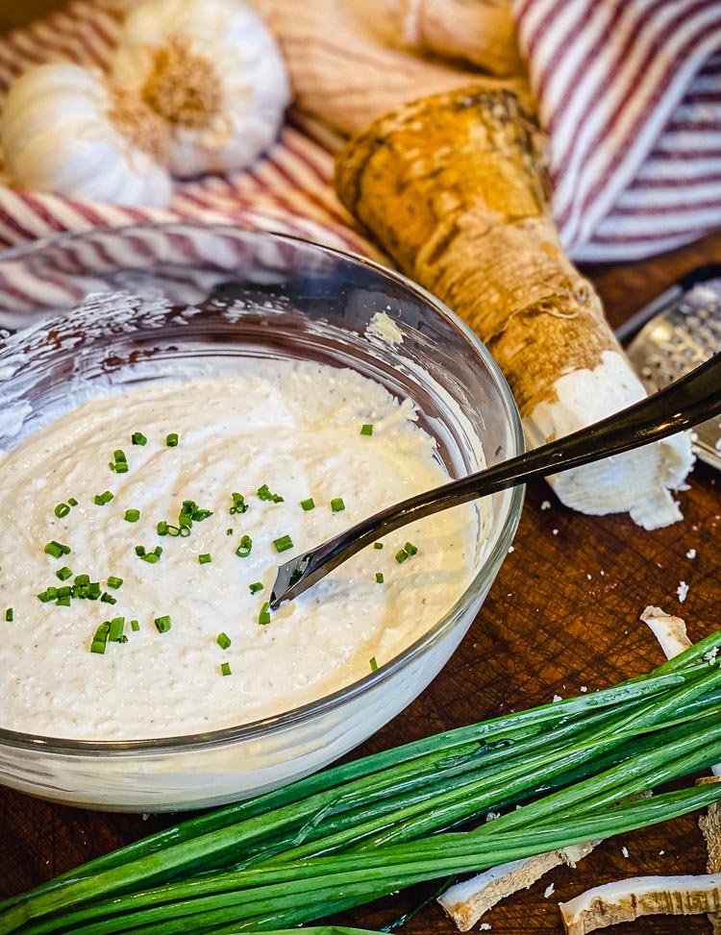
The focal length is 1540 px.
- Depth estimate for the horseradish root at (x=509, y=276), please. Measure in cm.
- 46.0 cm.
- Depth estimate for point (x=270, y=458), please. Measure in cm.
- 41.9 cm.
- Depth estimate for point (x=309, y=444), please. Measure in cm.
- 42.7 cm.
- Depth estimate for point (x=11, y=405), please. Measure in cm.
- 44.4 cm.
